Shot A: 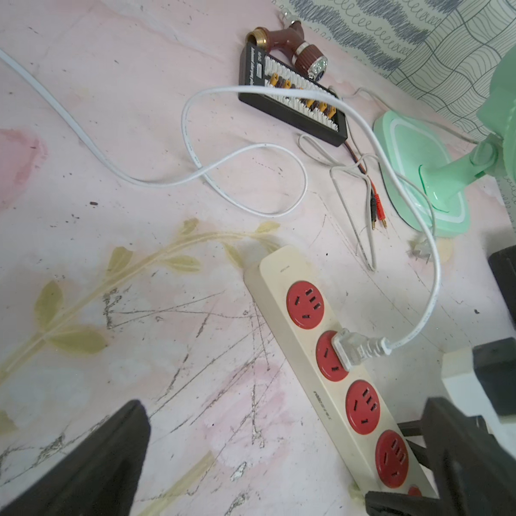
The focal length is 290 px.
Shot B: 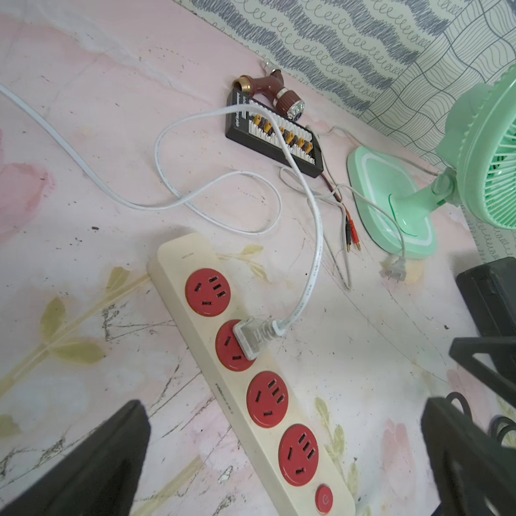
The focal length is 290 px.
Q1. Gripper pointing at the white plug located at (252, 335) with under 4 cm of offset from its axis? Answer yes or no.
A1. no

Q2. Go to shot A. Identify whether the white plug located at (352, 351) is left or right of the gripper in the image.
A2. right

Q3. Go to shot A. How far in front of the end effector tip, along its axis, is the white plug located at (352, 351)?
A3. approximately 10.8 cm

